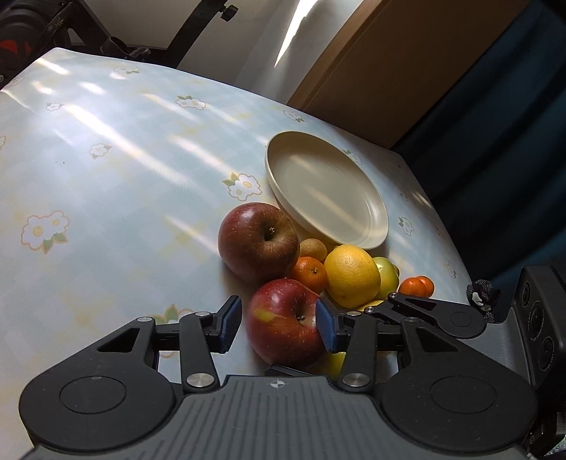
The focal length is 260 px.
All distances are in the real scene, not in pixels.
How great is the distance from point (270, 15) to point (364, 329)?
112.3cm

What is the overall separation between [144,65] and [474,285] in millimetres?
744

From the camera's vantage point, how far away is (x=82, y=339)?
0.440 feet

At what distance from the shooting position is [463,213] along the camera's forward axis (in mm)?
594

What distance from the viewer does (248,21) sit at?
0.76 metres

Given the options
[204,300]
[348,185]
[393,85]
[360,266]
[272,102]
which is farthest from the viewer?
[393,85]

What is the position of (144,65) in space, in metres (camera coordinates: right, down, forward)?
(-0.228, -0.297, 0.336)

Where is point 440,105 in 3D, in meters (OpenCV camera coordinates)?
(0.441, -0.365, 0.553)

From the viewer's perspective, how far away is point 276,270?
19.6 centimetres

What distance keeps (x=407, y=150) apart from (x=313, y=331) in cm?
71.9

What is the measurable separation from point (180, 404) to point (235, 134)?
0.34 metres

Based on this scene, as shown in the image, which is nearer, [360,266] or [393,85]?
[360,266]

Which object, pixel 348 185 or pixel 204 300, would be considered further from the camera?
pixel 348 185

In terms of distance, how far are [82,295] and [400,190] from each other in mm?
565

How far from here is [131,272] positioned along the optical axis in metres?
0.18

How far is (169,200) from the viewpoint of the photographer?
231 mm

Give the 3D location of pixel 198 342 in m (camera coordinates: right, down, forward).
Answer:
(-0.027, 0.034, 0.081)

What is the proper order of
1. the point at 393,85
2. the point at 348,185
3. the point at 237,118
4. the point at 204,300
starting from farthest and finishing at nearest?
the point at 393,85
the point at 348,185
the point at 237,118
the point at 204,300

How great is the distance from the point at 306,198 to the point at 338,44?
37.3cm

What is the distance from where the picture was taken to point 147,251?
19.5 centimetres

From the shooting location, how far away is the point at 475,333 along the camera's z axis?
0.470 feet

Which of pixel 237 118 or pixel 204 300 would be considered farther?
pixel 237 118

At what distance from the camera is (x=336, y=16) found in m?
0.44
